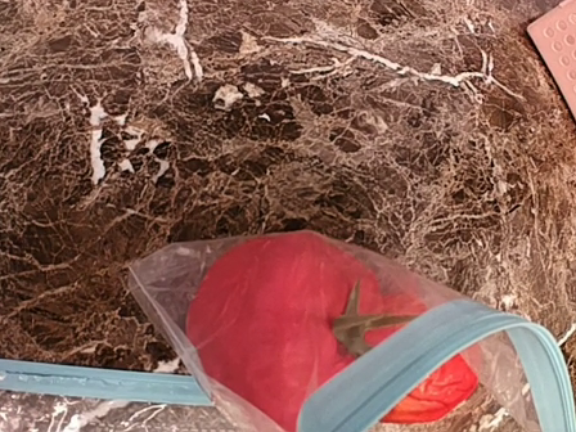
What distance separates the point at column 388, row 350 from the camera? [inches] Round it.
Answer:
3
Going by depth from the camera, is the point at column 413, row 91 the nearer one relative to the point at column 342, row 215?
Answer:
No.
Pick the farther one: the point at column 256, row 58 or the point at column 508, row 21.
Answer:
point at column 508, row 21
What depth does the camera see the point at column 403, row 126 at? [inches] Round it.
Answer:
10
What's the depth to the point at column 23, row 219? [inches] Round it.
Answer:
7
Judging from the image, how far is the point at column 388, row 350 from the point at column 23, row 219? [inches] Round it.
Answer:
6
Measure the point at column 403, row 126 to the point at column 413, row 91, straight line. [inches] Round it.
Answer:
1
